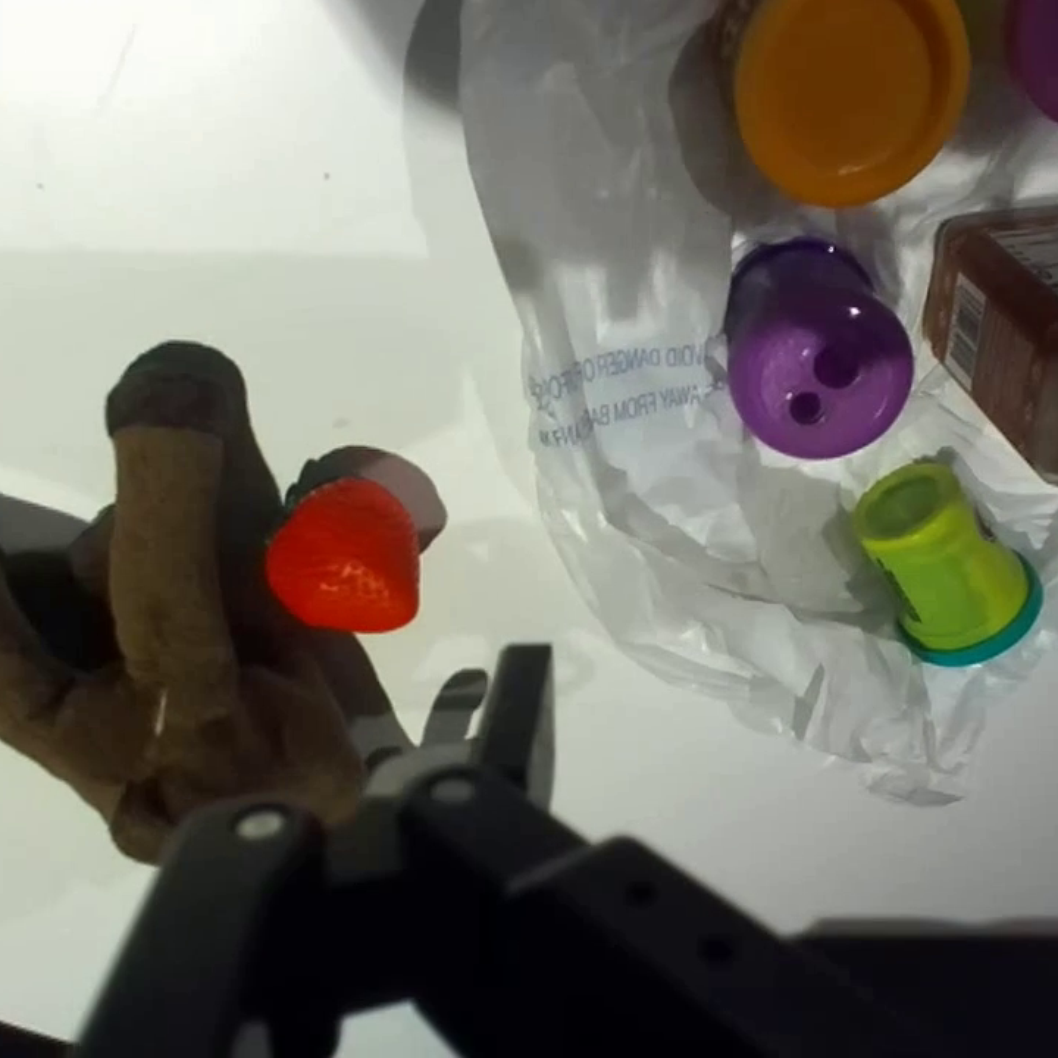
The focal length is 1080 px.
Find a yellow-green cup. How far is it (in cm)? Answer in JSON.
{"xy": [947, 567], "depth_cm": 34.4}
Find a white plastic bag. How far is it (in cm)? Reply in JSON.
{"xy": [726, 588], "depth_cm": 30.0}
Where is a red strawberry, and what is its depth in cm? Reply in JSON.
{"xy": [344, 559], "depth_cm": 29.9}
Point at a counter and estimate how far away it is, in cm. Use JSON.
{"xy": [697, 779], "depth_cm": 45.7}
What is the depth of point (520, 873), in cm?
9.7
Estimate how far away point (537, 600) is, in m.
0.374
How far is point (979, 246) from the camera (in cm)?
29.4
